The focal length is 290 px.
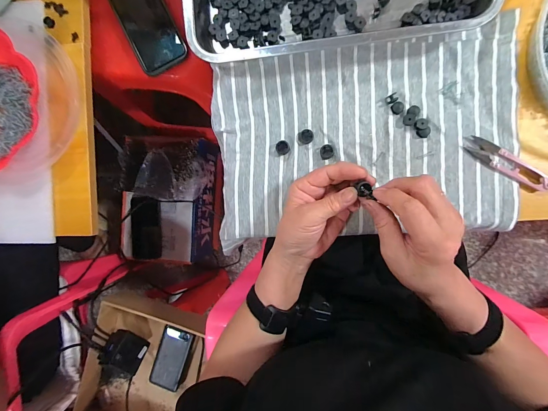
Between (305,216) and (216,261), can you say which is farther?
(216,261)

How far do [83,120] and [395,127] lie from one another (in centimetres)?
45.0

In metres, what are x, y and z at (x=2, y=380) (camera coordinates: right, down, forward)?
(-0.435, 0.280, 0.459)

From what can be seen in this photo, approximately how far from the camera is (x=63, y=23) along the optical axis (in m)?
0.45

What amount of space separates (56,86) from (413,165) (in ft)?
1.77

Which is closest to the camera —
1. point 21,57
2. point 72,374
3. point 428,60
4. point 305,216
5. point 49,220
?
point 305,216

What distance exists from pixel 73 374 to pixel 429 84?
2.827 ft

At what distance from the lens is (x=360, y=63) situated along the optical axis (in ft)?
1.16

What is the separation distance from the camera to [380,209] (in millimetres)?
280

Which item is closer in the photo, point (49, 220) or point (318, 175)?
point (318, 175)

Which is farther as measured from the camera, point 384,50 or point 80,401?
point 80,401

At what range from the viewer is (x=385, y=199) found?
0.27 m

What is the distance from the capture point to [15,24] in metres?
0.45

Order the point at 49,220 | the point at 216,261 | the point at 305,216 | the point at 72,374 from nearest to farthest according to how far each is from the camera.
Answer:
the point at 305,216 → the point at 49,220 → the point at 72,374 → the point at 216,261

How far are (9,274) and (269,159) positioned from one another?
0.54 meters

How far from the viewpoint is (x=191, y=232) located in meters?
0.74

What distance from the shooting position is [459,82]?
341mm

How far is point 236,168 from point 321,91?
0.14 metres

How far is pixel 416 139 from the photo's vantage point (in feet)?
1.15

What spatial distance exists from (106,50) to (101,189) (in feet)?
1.68

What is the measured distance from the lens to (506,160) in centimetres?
33.7

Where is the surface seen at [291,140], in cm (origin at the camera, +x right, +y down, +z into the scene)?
(2.2, -8.3, 36.7)

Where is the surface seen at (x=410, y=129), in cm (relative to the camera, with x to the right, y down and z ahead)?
(16.5, -9.2, 34.9)
